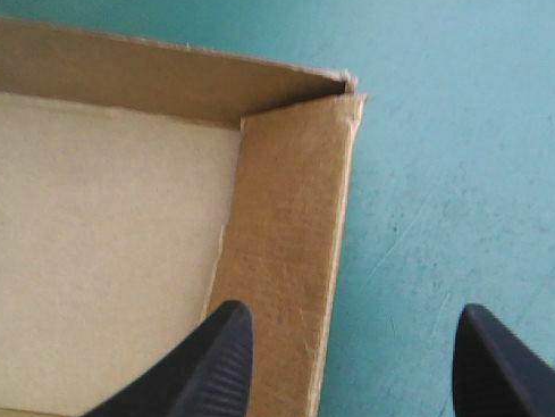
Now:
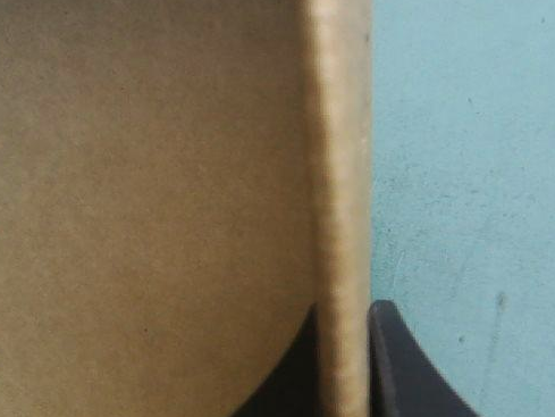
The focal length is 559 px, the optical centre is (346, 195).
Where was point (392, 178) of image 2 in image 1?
[445, 203]
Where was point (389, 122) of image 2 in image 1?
[450, 133]
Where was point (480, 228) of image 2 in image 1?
[544, 275]
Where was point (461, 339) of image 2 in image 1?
hidden
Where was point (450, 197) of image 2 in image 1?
[512, 233]
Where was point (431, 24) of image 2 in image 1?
[514, 15]
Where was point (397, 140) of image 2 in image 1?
[457, 156]
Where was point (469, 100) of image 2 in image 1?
[549, 116]
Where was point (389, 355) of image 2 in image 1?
on the gripper
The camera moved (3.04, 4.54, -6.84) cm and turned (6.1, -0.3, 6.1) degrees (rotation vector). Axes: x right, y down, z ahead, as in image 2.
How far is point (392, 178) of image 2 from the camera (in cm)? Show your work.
Same point in image 1: (445, 203)
Lens distortion: small
Without the rotation = (445, 203) rotated by (-6.1, 0.3, -6.1) degrees = (452, 252)
Disparity in y = 252 - 178 = 74 px
Pixels from centre = 252 - 195 = 57 px
Depth = (focal length × move down - pixels from centre × move ahead) / disparity = (559 × 4.54 - 57 × (-6.84)) / 74 = (2537.86 - (-389.88)) / 74 = 2927.74 / 74 = 39.6 cm
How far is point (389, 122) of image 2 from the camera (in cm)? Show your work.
Same point in image 1: (450, 133)
Lens distortion: small
Without the rotation = (450, 133) rotated by (-6.1, 0.3, -6.1) degrees = (448, 182)
Disparity in y = 182 - 122 = 60 px
Pixels from centre = 182 - 195 = -13 px
Depth = (focal length × move down - pixels from centre × move ahead) / disparity = (559 × 4.54 - (-13) × (-6.84)) / 60 = (2537.86 - 88.92) / 60 = 2448.94 / 60 = 40.8 cm
